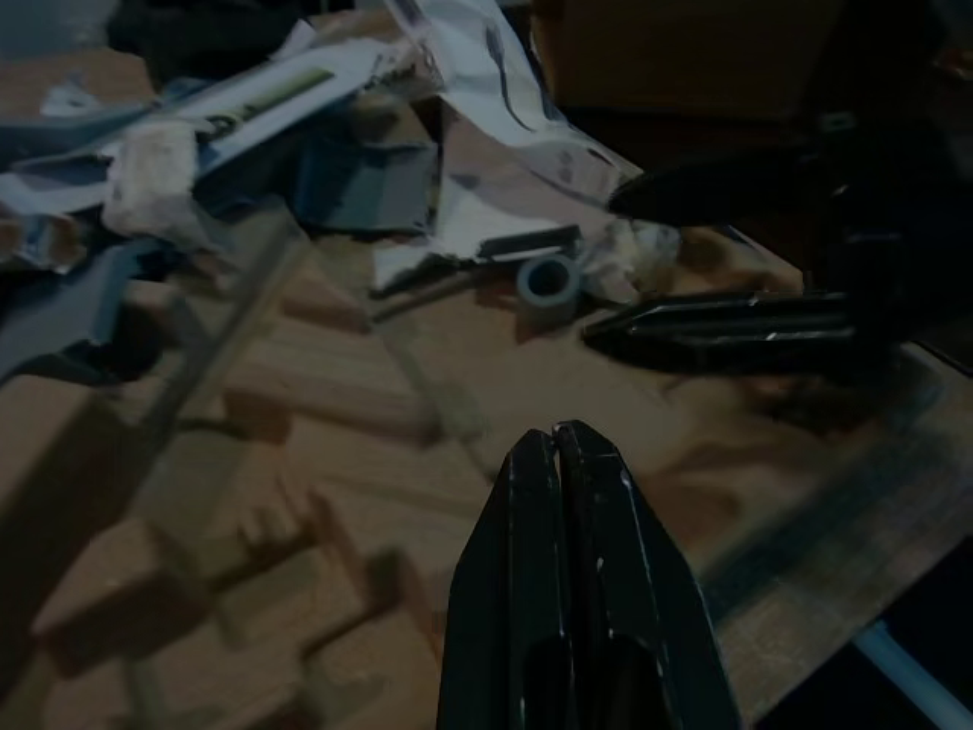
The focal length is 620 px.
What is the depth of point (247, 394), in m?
0.223
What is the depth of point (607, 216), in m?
0.288
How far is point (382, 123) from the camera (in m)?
0.339
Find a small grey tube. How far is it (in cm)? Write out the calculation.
Location: (549, 280)
Edge pixels: (548, 256), (548, 327)
Span in pixels = 327 − 256 = 71 px
True span ≈ 3.2 cm
Depth = focal length × true span ÷ span in pixels = 620 × 3.2 ÷ 71 = 27.9 cm
